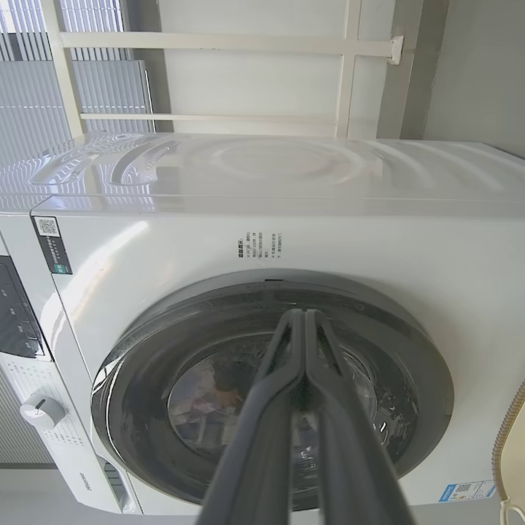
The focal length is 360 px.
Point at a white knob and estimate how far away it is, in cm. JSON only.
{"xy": [42, 411], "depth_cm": 46.8}
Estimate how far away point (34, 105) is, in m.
1.00
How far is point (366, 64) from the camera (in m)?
1.01
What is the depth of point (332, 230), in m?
0.36
